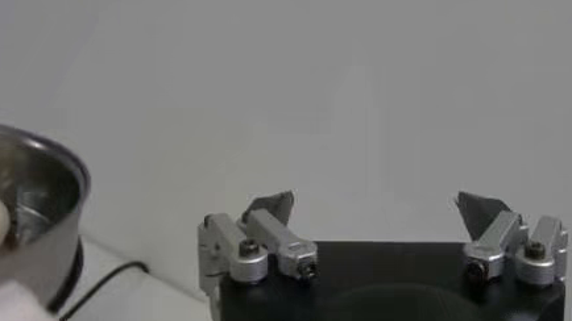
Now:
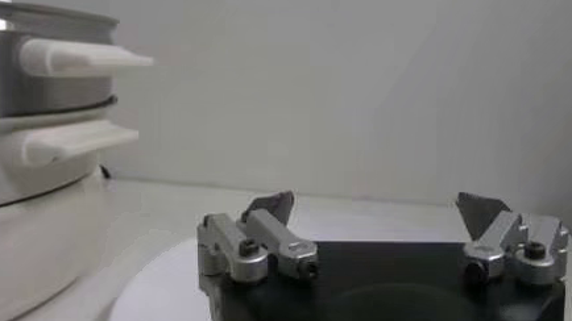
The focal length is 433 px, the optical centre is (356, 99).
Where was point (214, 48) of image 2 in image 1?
[264, 170]
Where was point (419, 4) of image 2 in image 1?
[544, 188]
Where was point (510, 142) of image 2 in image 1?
out of view
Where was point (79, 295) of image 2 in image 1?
out of view
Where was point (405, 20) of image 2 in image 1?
[516, 204]
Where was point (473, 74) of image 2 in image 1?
out of view
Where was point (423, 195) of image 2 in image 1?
out of view
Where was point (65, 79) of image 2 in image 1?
out of view
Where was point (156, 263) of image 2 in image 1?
out of view
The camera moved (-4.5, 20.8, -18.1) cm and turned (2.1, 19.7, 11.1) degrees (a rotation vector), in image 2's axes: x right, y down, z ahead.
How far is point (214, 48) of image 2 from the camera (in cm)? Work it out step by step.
Same point in image 1: (264, 170)
Lens distortion: small
Without the rotation = (264, 170) rotated by (-2.1, -19.7, -11.1) degrees = (109, 233)
Shift in y = 233 - 48 = 185 px
Pixels from centre = 233 - 99 = 134 px
Depth = (focal length · move down - pixels from centre · move ahead) / shift = (433 · 20.8 - 134 · (-18.1)) / 185 = (9006.4 - (-2425.4)) / 185 = 11431.8 / 185 = 61.8 cm
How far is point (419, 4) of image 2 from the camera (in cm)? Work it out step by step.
Same point in image 1: (544, 188)
Lens distortion: small
Without the rotation = (544, 188) rotated by (-2.1, -19.7, -11.1) degrees = (400, 175)
Shift in y = 175 - 4 = 171 px
Pixels from centre = 175 - 99 = 76 px
Depth = (focal length · move down - pixels from centre · move ahead) / shift = (433 · 20.8 - 76 · (-18.1)) / 171 = (9006.4 - (-1375.6)) / 171 = 10382 / 171 = 60.7 cm
